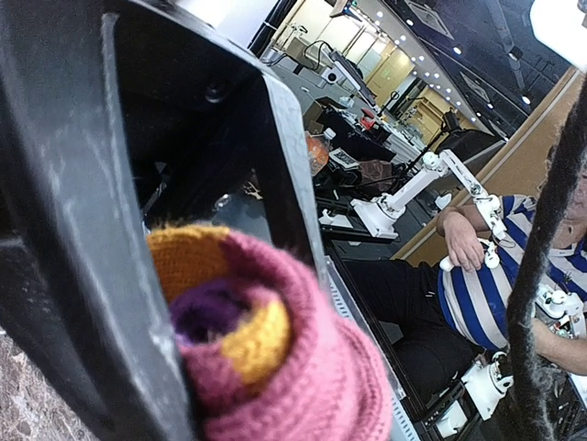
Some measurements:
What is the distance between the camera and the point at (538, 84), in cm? 322.5 cm.
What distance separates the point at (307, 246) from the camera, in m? 0.075 m.
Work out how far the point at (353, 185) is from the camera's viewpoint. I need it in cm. 330.7 cm.
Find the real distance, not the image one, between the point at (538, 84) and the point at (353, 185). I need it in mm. 3343 mm.
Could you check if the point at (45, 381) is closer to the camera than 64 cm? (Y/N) Y.
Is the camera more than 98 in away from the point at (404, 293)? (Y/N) N.
